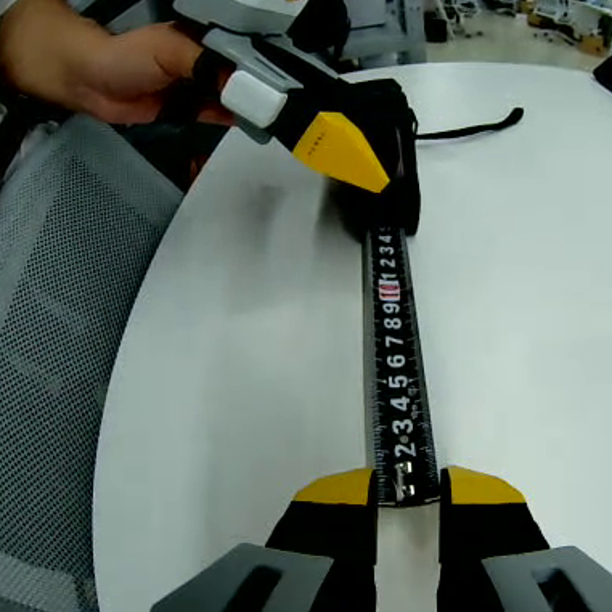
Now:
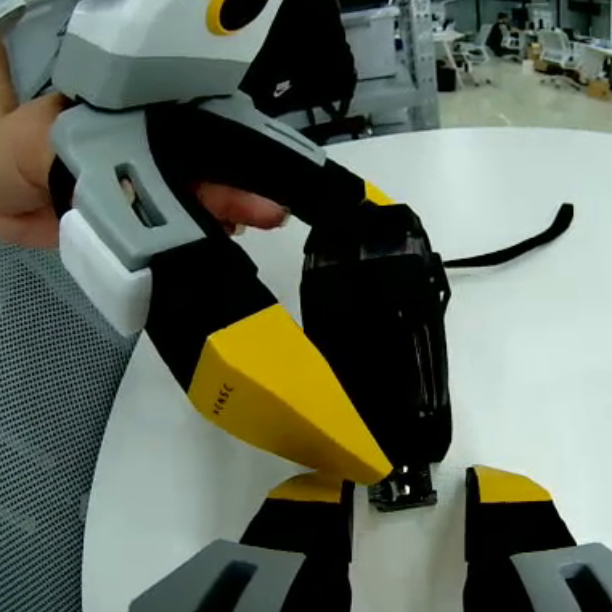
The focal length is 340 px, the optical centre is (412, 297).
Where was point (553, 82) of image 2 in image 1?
[546, 36]
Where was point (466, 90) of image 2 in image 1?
[457, 41]
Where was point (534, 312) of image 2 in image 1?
[483, 167]
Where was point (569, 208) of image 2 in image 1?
[519, 110]
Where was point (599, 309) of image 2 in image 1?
[535, 168]
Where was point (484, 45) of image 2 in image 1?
out of view
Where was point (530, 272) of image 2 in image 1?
[484, 147]
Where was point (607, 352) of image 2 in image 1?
[539, 191]
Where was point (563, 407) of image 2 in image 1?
[502, 217]
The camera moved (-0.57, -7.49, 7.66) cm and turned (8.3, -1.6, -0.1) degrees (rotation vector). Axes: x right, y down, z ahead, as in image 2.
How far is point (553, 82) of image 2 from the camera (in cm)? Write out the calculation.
Same point in image 1: (546, 36)
Lens distortion: too large to triangulate
Estimated depth ≈ 319.7 cm
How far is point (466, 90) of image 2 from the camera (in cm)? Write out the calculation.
Same point in image 1: (457, 41)
Lens distortion: too large to triangulate
Estimated depth ≈ 306.2 cm
